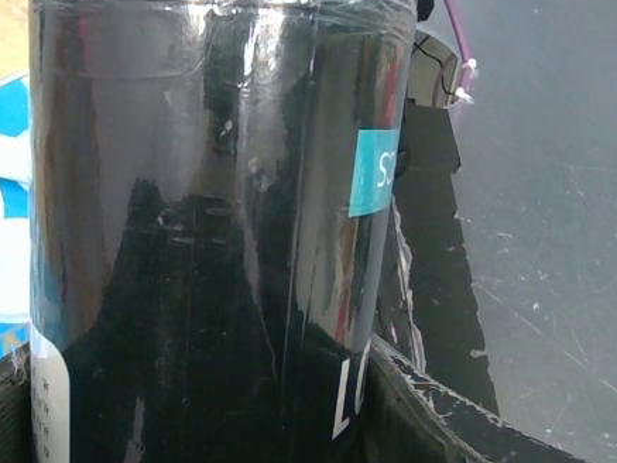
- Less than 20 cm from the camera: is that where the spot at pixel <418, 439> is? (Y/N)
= Y
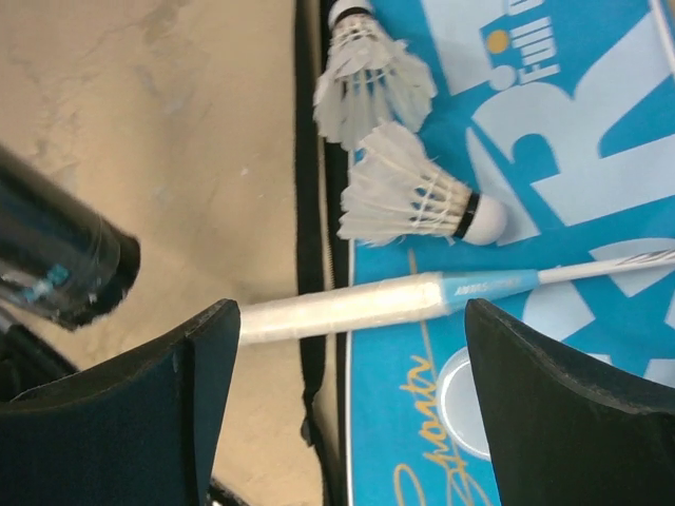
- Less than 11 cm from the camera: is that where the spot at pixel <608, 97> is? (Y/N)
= N
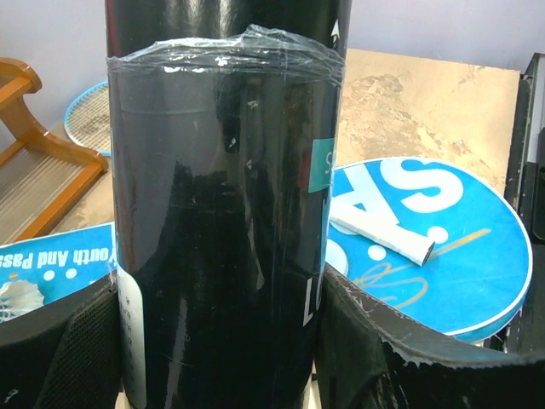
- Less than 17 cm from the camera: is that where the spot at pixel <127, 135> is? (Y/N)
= Y
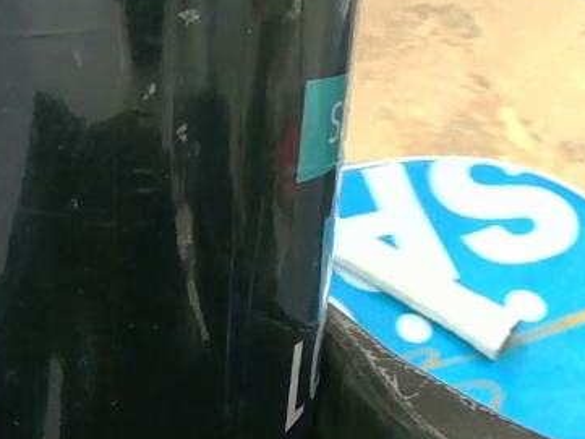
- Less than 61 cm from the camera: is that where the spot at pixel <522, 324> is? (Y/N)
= Y
